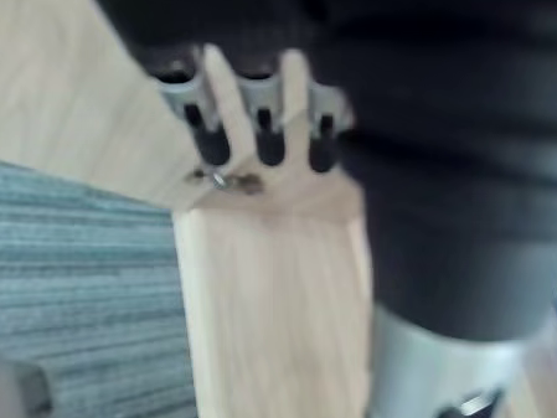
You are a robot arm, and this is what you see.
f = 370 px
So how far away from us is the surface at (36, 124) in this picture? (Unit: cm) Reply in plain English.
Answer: The z-distance from the camera to the surface at (36, 124) is 40.6 centimetres.
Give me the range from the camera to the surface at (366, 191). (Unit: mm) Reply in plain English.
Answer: Relative to the camera, the surface at (366, 191) sits at a depth of 63 millimetres.
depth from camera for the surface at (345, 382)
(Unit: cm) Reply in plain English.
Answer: Measured from the camera, the surface at (345, 382) is 63.2 centimetres away.
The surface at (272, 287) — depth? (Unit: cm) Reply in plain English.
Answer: The surface at (272, 287) is at a depth of 61.8 centimetres.
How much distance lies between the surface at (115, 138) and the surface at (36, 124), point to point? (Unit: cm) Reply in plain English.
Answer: From the surface at (115, 138) to the surface at (36, 124) it is 6.9 centimetres.
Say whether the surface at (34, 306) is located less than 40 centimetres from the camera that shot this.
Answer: No
